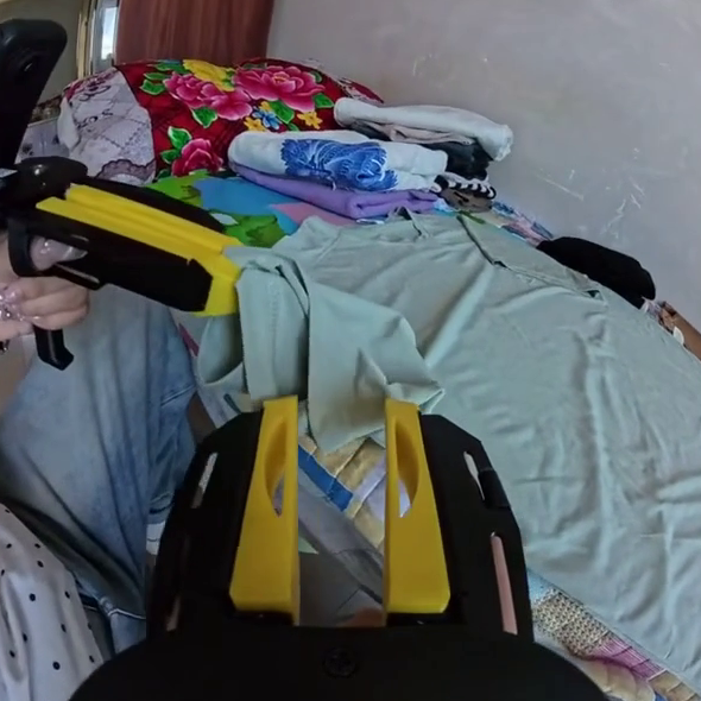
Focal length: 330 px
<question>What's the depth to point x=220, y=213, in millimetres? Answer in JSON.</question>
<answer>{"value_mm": 624}</answer>
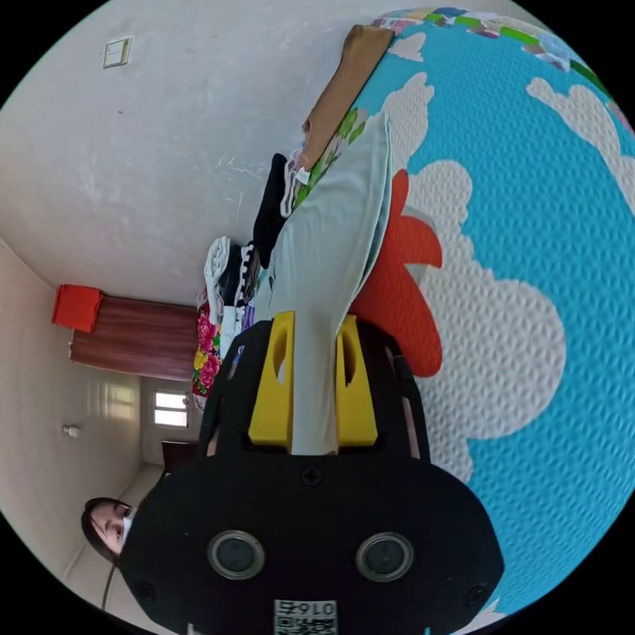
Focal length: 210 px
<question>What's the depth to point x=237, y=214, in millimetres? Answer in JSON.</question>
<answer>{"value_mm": 1122}</answer>
